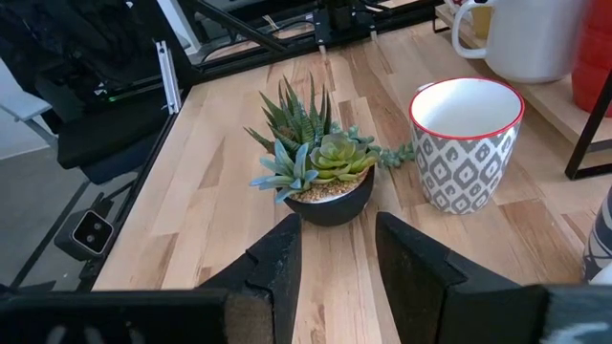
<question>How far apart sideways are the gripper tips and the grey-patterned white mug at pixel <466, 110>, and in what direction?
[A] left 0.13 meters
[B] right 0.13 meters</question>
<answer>[B]</answer>
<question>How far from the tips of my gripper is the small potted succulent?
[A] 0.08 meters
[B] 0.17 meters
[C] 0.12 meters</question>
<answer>[B]</answer>
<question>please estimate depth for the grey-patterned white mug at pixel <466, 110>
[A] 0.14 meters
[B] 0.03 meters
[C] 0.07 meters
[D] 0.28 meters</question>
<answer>[D]</answer>
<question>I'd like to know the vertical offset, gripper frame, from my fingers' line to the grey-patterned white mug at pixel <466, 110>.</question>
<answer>up 0.01 meters</answer>
